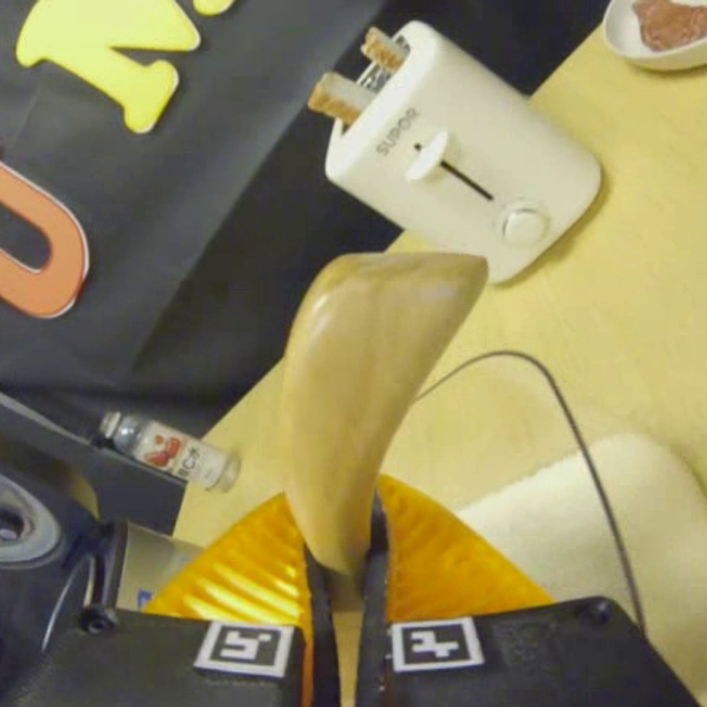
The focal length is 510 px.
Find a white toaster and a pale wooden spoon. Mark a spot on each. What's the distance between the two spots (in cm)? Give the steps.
White toaster: at (462, 157), depth ≈ 31.1 cm
Pale wooden spoon: at (358, 380), depth ≈ 8.7 cm
Gap across the image ≈ 13.1 cm
Depth gap = 31.1 − 8.7 = 22.4 cm
Total distance = √(gap across the image² + depth gap²) = √(13.1² + 22.4²) = 25.9 cm
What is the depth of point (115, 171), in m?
0.71
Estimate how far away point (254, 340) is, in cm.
84.4
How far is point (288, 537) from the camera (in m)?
0.10
